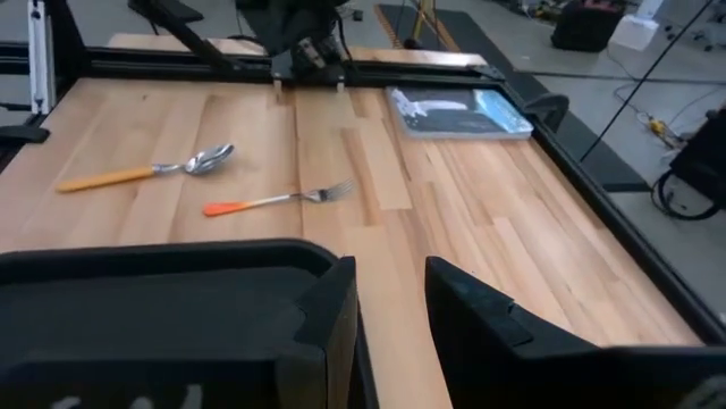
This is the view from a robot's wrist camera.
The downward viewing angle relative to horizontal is 45°.
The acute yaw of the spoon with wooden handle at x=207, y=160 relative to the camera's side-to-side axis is 25°.
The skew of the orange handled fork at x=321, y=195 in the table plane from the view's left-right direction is 23°.
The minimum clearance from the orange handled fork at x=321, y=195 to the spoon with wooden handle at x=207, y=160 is 2in.
